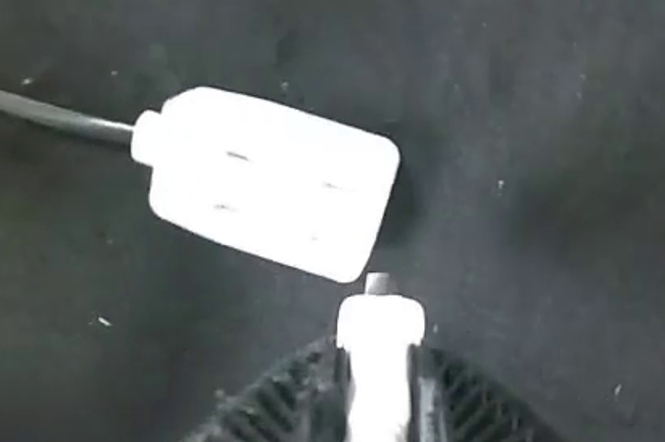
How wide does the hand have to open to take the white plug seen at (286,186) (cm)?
3.2 centimetres
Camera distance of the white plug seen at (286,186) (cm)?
15.1 centimetres
